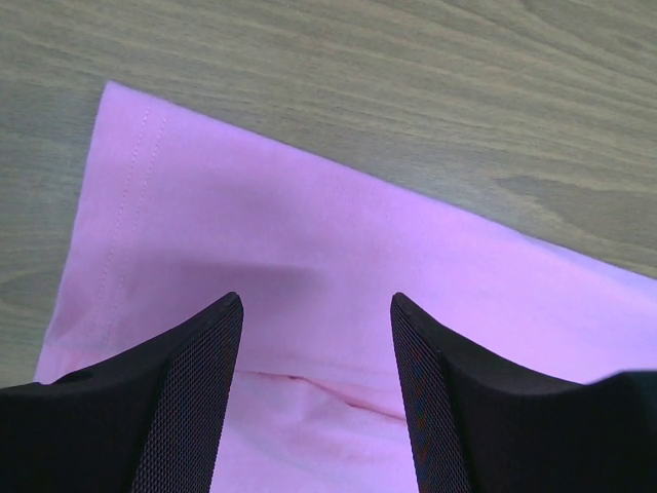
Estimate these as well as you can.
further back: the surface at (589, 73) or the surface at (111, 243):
The surface at (589, 73).
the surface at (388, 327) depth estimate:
202mm.
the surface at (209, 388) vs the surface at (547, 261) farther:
The surface at (547, 261).
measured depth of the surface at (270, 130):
175mm.
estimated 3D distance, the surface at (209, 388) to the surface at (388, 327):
111mm.
